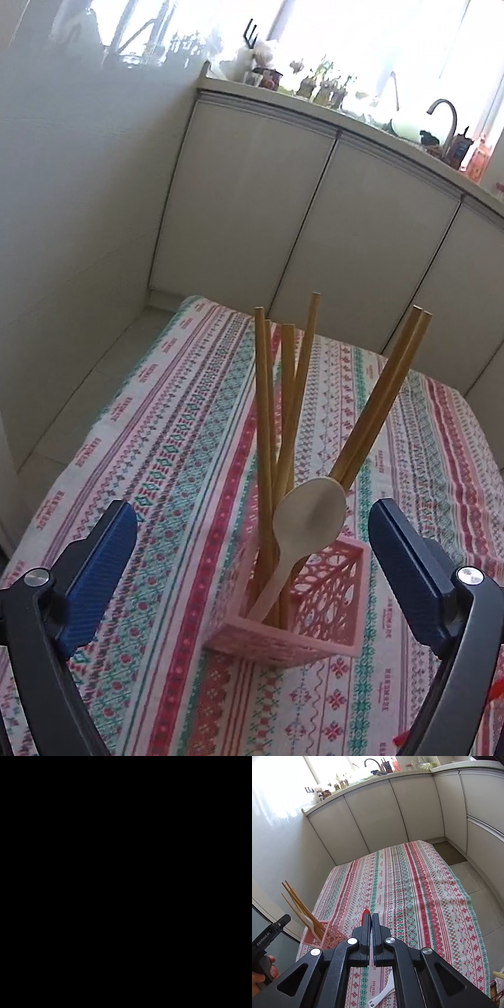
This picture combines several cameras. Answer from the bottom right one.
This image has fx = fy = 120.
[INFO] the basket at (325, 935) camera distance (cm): 23.9
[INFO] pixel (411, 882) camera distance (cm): 42.0
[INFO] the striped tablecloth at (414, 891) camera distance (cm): 38.5
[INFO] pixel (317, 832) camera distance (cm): 98.8
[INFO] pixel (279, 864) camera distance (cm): 53.8
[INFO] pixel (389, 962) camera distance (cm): 6.5
